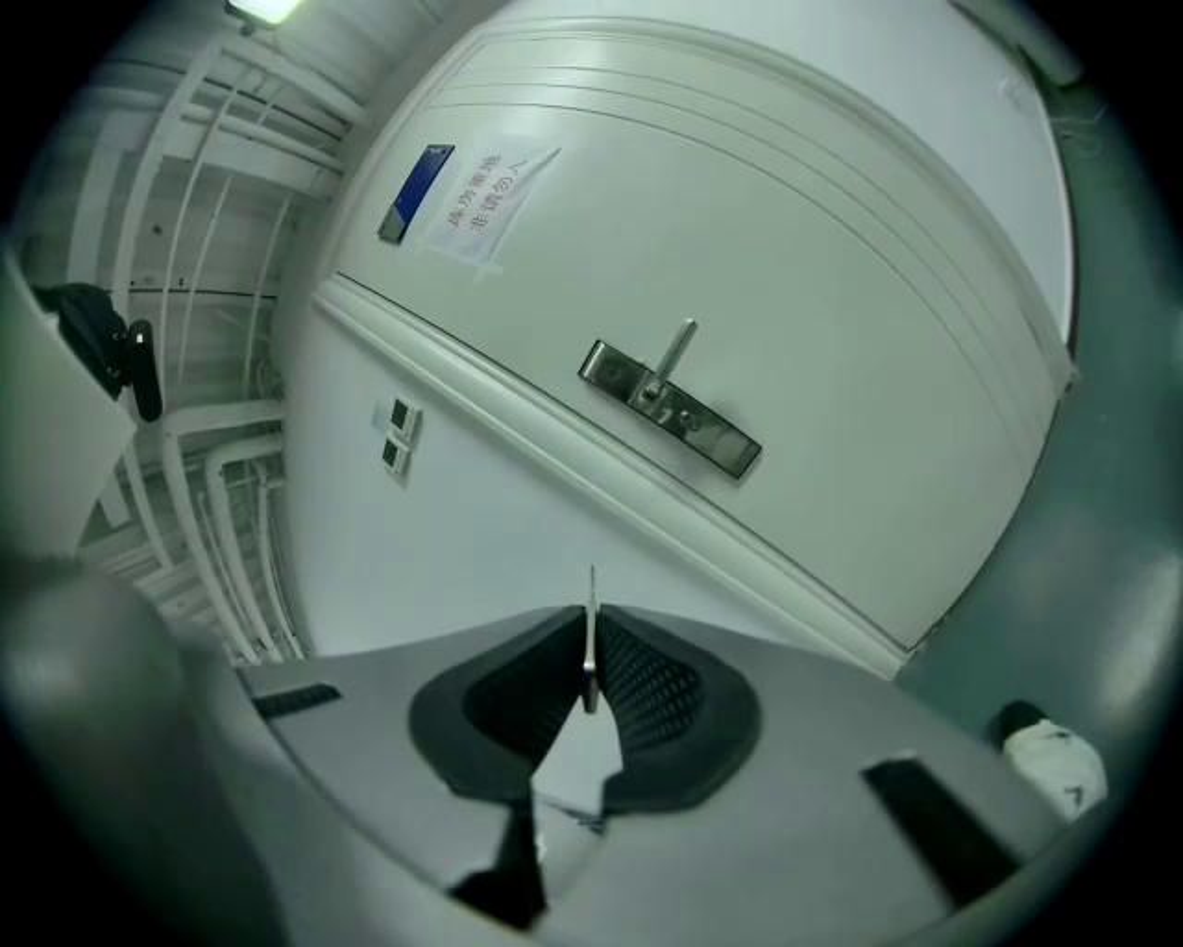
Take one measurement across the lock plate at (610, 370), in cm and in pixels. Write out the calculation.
Physical size ≈ 32.7 cm
Edge pixels: (588, 355), (751, 461)
Size in the image = √((751 − 588)² + (461 − 355)²) = 194 px
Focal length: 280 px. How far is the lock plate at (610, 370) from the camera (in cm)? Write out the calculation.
Distance from the camera = focal length × physical size ÷ size in the image = 280 × 32.7 ÷ 194 = 47.2 cm
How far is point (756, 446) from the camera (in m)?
0.425
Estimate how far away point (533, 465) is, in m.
0.536
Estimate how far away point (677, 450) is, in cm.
46.5
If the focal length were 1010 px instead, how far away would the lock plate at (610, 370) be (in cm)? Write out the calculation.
Distance from the camera = focal length × physical size ÷ size in the image = 1010 × 32.7 ÷ 194 = 170.2 cm
